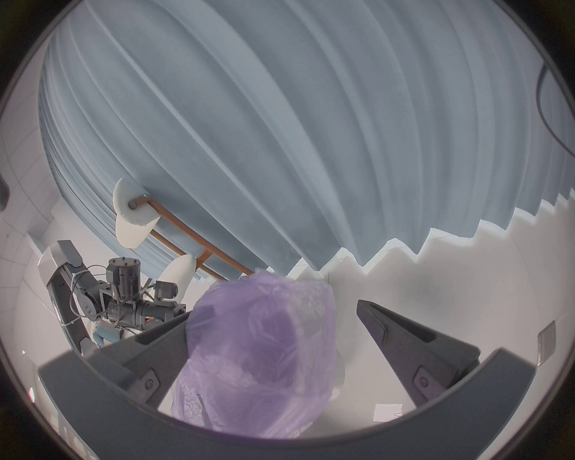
1. Can you tell if the point at (x=374, y=201) is more than 30 inches away from the camera?
no
2. Can you tell if the point at (x=252, y=114) is more than 9 inches away from the camera?
yes
3. Can you tell if the point at (x=332, y=104) is more than 20 inches away from the camera?
no
4. Can you tell if the point at (x=325, y=266) is more than 11 inches away from the camera?
yes
